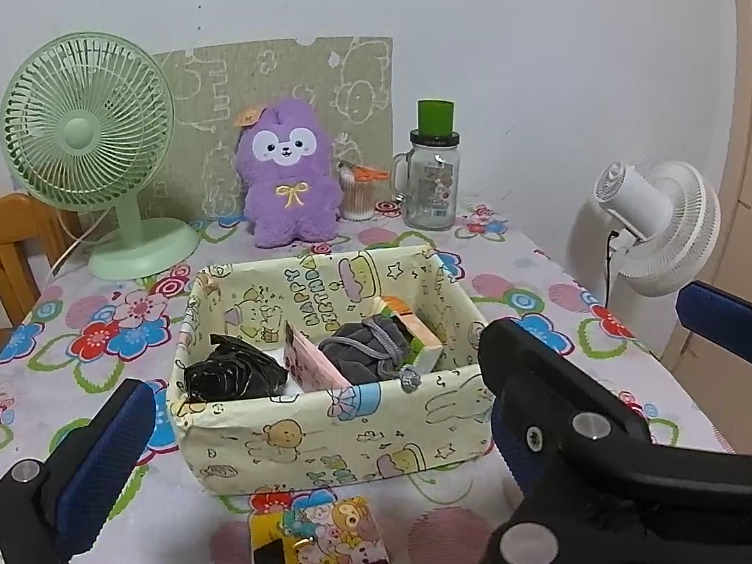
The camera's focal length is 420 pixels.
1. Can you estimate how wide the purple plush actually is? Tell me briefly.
roughly 0.123 meters
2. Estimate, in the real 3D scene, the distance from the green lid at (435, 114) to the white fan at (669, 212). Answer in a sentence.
They're about 0.526 meters apart.
